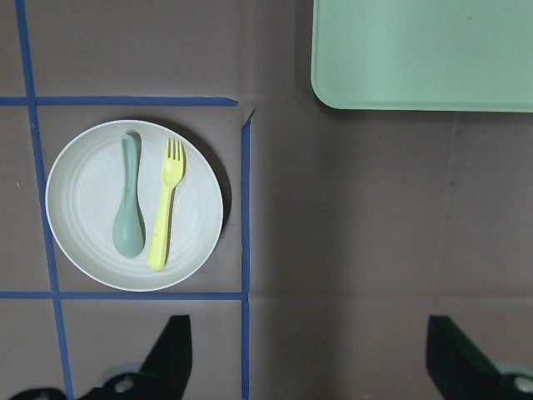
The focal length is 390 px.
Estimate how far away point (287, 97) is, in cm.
43.7
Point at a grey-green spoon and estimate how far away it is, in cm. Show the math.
Pixel: (128, 235)
Edge pixels: (121, 137), (129, 257)
Apparent size = √((129 - 121)² + (257 - 137)²) = 120 px
Real size ≈ 14.5 cm
Depth = focal length · real size / apparent size = 390 · 14.5 / 120 = 47.1 cm
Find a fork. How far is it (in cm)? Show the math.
Pixel: (172, 170)
Edge pixels: (156, 270), (178, 140)
Apparent size = √((178 - 156)² + (270 - 140)²) = 132 px
Real size ≈ 16.1 cm
Depth = focal length · real size / apparent size = 390 · 16.1 / 132 = 47.6 cm
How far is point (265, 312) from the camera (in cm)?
50.2
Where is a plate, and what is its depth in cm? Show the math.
Pixel: (86, 178)
Edge pixels: (46, 205), (222, 205)
Apparent size = 222 - 46 = 176 px
Real size ≈ 20.1 cm
Depth = focal length · real size / apparent size = 390 · 20.1 / 176 = 44.5 cm
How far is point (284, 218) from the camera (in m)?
0.472
